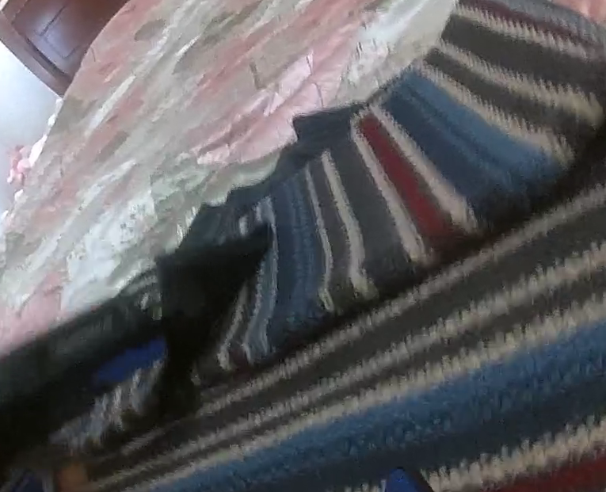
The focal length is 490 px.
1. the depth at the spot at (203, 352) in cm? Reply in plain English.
Roughly 26.3cm.
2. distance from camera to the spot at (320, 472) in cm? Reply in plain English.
It's about 16.9cm away.
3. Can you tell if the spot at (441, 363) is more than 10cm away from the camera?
Yes
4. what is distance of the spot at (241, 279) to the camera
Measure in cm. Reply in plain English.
Maybe 28.4cm.
